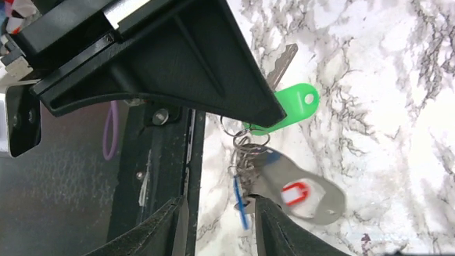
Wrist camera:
Query: How far do the arm's fingertips sit from the green tag?
Result: about 0.082 m
